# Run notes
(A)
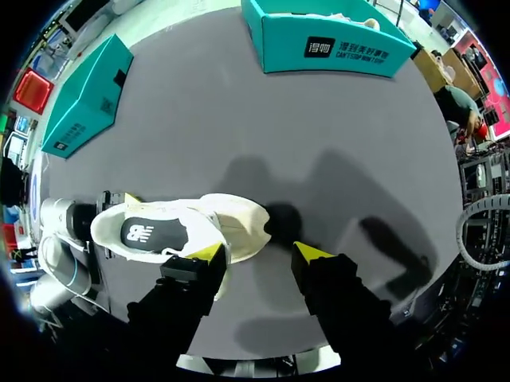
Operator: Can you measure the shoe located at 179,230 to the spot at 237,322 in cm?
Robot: 20.6 cm
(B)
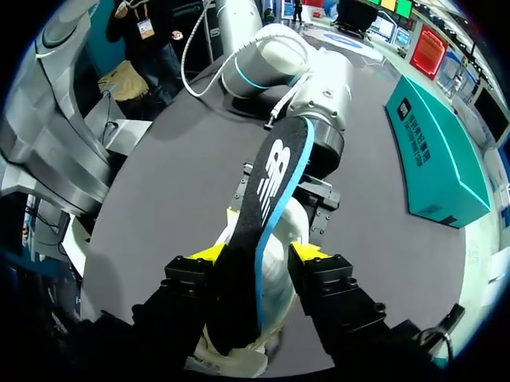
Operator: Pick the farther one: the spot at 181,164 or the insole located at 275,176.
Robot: the spot at 181,164
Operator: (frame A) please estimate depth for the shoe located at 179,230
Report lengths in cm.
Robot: 23.8 cm
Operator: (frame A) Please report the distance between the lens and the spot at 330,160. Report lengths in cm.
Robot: 27.0 cm
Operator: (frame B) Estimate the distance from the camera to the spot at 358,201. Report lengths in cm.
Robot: 25.2 cm
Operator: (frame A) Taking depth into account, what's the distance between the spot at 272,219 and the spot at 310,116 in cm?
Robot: 19.6 cm
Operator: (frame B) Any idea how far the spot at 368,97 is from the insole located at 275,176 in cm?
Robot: 53.2 cm
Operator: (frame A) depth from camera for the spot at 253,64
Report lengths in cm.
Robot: 30.0 cm
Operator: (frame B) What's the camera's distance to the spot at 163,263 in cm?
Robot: 21.0 cm
